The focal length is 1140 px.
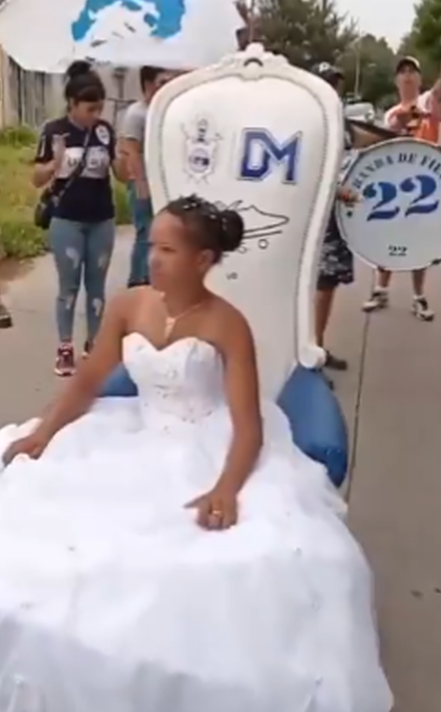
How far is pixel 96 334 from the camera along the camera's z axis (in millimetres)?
5355

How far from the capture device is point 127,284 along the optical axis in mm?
6749

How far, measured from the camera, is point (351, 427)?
458 centimetres

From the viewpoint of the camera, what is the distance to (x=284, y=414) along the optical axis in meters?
2.85

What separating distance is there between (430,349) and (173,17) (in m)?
2.22

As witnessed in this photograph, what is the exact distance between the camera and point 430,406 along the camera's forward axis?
4.94 m

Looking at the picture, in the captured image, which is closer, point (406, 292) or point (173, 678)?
point (173, 678)

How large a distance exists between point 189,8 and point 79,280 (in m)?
1.32

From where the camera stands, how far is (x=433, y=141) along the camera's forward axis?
20.2ft

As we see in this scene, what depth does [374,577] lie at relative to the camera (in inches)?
130

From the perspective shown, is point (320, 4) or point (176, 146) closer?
point (176, 146)

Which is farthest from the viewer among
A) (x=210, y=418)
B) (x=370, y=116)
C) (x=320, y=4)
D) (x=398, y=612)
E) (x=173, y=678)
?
(x=320, y=4)

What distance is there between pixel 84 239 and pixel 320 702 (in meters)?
3.46

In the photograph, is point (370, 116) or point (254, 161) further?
point (370, 116)

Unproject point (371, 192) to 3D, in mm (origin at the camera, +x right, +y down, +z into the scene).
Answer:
(575, -621, 4334)

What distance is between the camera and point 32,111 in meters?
11.2

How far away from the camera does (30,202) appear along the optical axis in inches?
380

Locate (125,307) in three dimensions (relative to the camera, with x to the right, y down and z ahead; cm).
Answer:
(-22, -11, 263)

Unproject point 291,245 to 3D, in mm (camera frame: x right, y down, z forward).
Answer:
(205, -318, 3277)

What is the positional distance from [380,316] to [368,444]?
7.29 ft

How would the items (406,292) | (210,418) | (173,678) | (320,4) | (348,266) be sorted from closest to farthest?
(173,678)
(210,418)
(348,266)
(406,292)
(320,4)

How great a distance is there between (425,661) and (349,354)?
292cm

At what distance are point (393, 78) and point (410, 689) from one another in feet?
22.6
